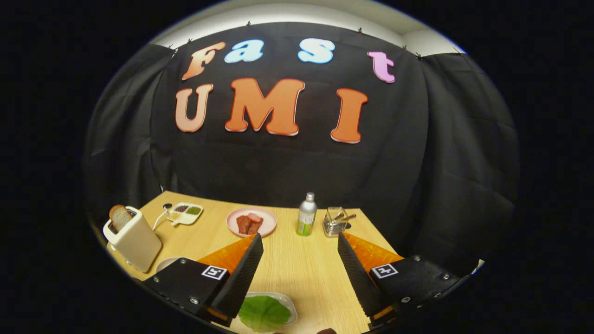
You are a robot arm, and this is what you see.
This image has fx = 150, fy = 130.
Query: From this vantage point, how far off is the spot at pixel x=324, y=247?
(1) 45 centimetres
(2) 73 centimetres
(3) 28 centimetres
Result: 1
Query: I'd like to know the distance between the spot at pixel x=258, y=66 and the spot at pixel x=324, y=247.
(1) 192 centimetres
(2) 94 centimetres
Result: 2
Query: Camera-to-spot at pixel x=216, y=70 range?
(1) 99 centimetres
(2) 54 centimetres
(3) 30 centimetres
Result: 2
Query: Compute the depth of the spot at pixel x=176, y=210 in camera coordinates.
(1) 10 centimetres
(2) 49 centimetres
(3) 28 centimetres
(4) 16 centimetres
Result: 2
